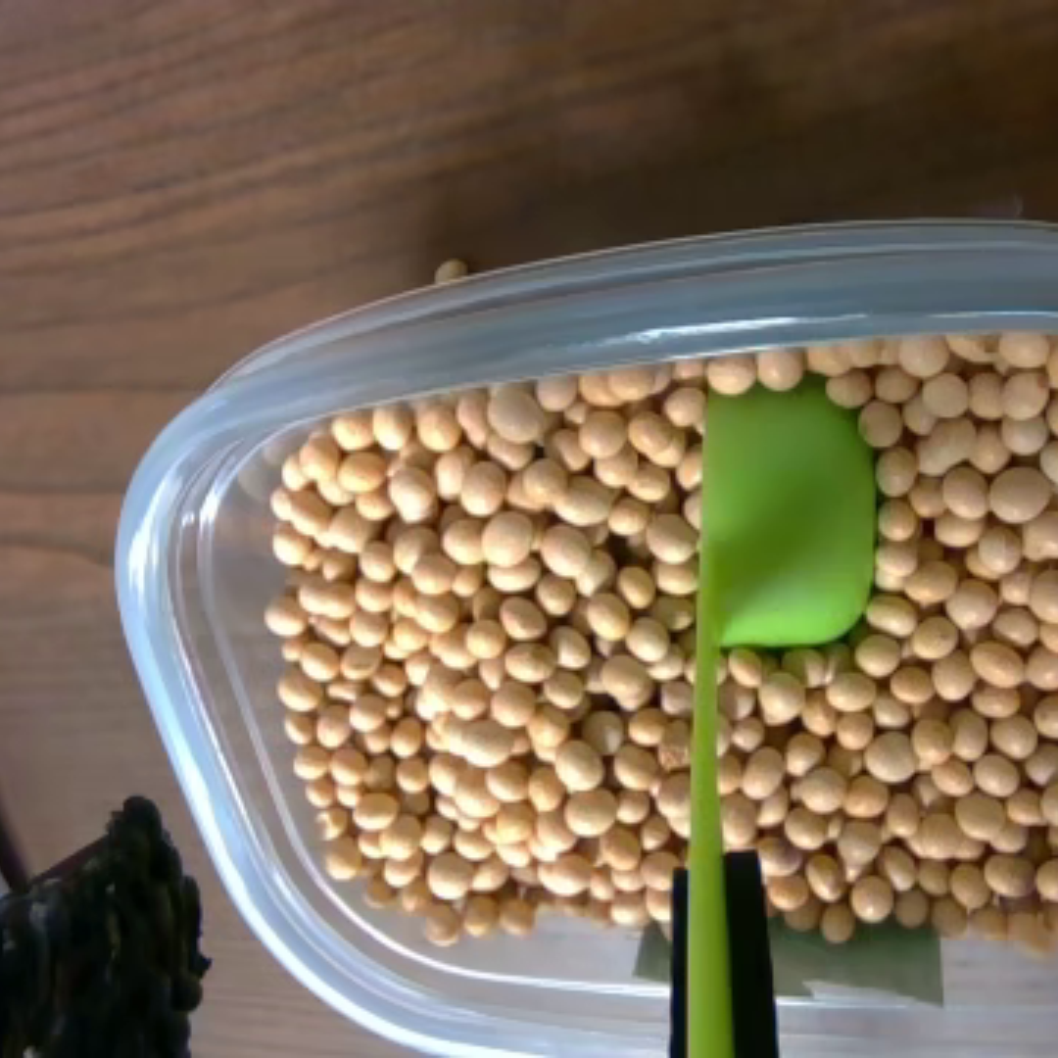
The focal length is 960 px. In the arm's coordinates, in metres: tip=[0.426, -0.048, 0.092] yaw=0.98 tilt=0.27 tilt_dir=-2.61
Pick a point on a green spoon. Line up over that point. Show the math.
Green spoon: pixel (786, 577)
Going straight down, the gripper lands at: (715, 654)
Error right in the image: about 0.009 m
Error up in the image: about 0.015 m
Image right, in the arm's axes = (cos(yaw), sin(yaw)) = (cos(0.98), sin(0.98)) = (0.557, 0.830)
Image up, in the arm's axes = (-sin(yaw), cos(yaw)) = (-0.830, 0.557)
Move = error right * image right + error up * image up = 0.009 * (0.557, 0.830) + 0.015 * (-0.830, 0.557) = (-0.007, 0.016) m
Goal = tip + move = (0.426, -0.048) + (-0.007, 0.016) = (0.419, -0.032) m
Length of the move = sqrt((-0.007)^2 + 0.016^2) = 0.017 m
Lined up to begin with (within 0.02 m)? 0.017 < 0.02, so yes
